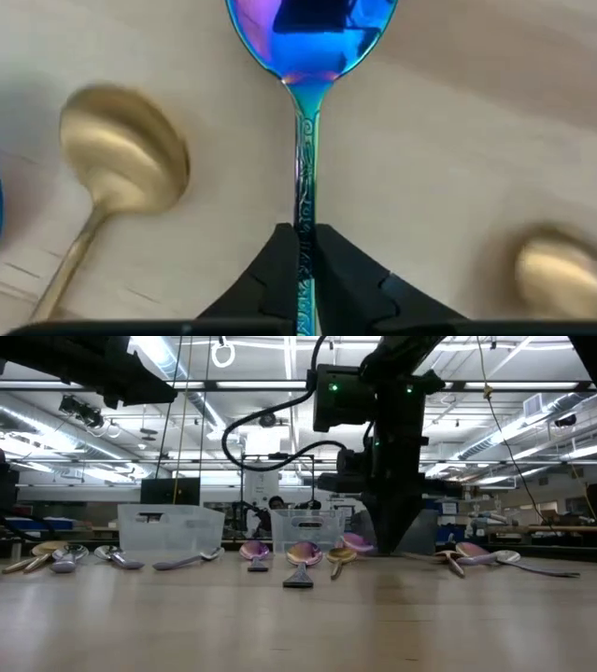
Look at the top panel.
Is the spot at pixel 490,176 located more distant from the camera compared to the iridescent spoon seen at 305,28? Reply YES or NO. YES
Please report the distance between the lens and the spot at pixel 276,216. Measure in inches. 4.7 inches
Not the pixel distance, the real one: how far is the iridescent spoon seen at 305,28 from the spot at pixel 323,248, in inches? 2.0 inches
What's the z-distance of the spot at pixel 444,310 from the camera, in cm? 6.4 centimeters
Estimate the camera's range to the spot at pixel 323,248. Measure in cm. 9.1 centimeters
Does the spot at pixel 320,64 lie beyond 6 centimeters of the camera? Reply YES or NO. YES
